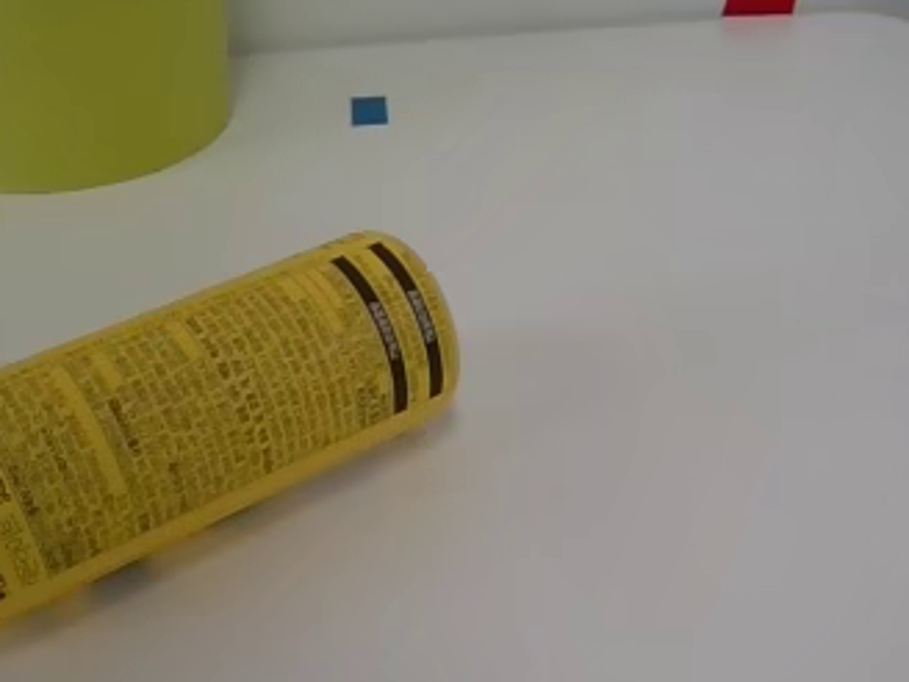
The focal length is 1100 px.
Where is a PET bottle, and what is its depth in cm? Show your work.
Location: (134, 436)
Edge pixels: (41, 352), (131, 567)
Size in the image = √((131 - 41)² + (567 - 352)²) = 233 px
True size ≈ 6.3 cm
Depth = focal length · true size / size in the image = 1100 · 6.3 / 233 = 29.7 cm
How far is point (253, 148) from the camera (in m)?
0.544
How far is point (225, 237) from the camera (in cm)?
47.1
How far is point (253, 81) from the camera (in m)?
0.617
